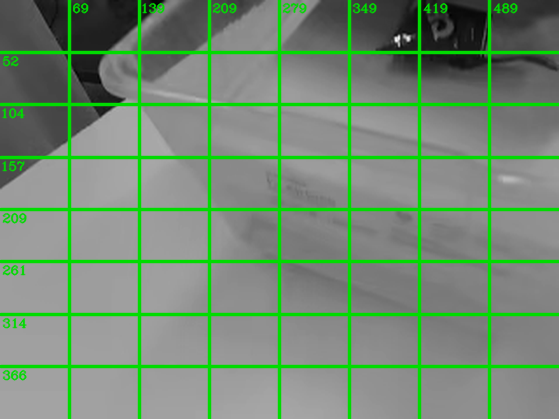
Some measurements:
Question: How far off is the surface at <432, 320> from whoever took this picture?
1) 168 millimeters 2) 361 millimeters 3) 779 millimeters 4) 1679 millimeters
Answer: 2)

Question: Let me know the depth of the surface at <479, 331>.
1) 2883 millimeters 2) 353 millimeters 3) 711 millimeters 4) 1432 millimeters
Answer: 2)

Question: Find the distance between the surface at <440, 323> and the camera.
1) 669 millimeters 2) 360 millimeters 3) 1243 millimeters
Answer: 2)

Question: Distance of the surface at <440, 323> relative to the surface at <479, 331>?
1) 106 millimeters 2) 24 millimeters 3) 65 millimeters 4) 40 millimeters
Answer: 2)

